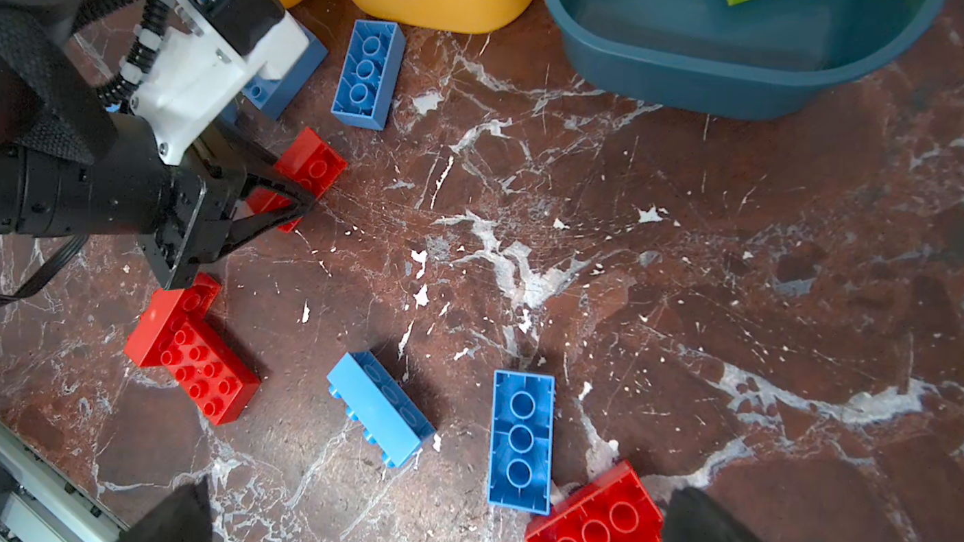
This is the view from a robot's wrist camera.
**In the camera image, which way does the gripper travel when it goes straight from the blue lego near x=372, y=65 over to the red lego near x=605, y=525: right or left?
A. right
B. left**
A

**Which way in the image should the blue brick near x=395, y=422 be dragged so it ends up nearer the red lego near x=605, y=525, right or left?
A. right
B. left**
A

